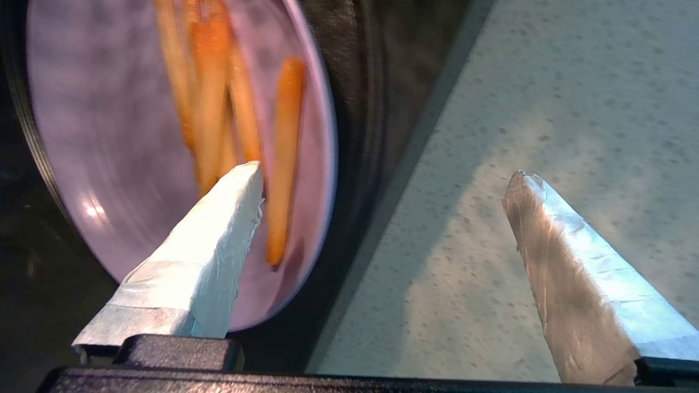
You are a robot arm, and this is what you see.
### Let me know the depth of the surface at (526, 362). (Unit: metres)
approx. 0.184 m

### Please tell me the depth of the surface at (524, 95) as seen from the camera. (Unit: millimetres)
approx. 157 mm

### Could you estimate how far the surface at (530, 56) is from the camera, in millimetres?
approx. 152 mm

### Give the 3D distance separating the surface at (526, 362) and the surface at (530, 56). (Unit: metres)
approx. 0.153 m

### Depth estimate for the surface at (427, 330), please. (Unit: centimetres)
approx. 20.8 cm

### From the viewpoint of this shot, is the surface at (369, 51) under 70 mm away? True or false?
false

